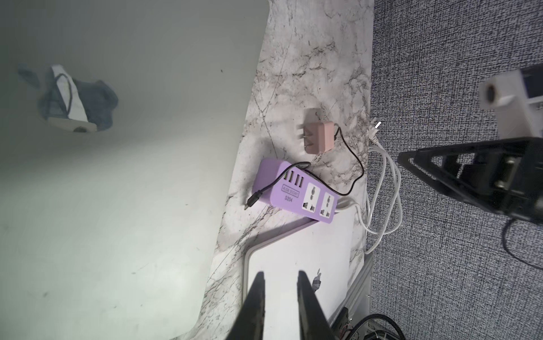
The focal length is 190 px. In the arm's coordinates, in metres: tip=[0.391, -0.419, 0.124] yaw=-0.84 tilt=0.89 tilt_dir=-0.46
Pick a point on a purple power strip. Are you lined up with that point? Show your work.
Purple power strip: at (298, 194)
Where the gripper would land, going straight down: (191, 226)
Offset right in the picture ≈ 0.121 m
Offset up in the picture ≈ 0.003 m
Picture right, in the arm's axes = (cos(yaw), sin(yaw)) = (cos(-0.84), sin(-0.84)) = (0.667, -0.745)
Picture up, in the arm's axes = (-sin(yaw), cos(yaw)) = (0.745, 0.667)
Move = offset right * picture right + offset up * picture up = 0.121 * (0.667, -0.745) + 0.003 * (0.745, 0.667) = (0.083, -0.088) m
Goal = tip + move = (0.391, -0.419) + (0.083, -0.088) = (0.474, -0.507) m
Distance to move = sqrt(0.083^2 + (-0.088)^2) = 0.121 m
Lined up (within 0.02 m)? 0.121 >= 0.02, so no
